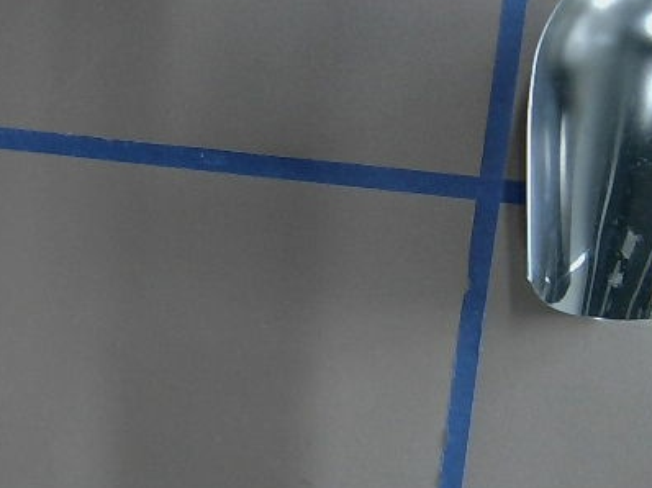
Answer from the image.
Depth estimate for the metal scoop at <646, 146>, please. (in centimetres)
30.5
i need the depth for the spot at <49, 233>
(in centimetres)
34.2
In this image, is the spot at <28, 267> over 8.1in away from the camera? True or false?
True.
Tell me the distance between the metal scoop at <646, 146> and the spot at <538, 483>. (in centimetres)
14.9
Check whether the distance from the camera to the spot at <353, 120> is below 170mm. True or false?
False.
